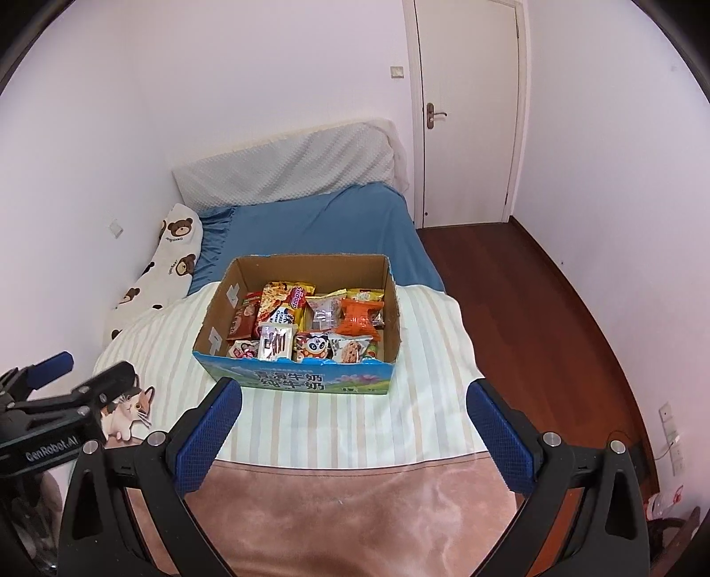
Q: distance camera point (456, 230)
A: about 209.8 cm
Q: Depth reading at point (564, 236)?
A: about 147.2 cm
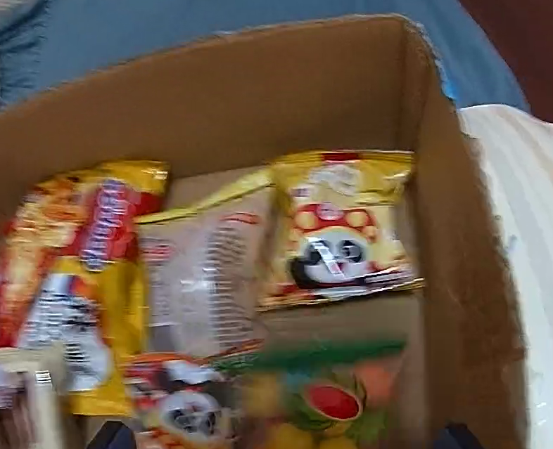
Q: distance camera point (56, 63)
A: about 103.8 cm
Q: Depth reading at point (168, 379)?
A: about 20.9 cm
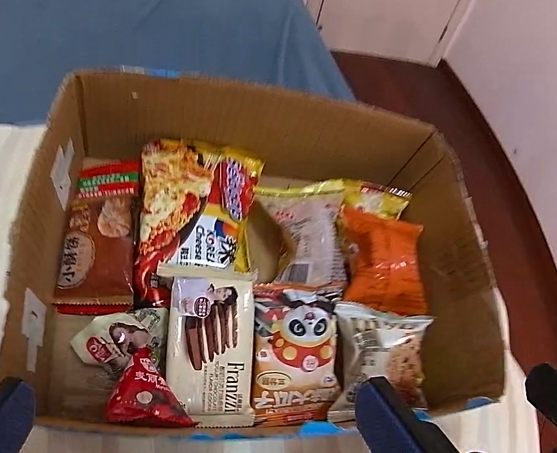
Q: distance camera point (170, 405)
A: about 21.4 cm
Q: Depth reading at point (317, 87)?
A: about 97.9 cm
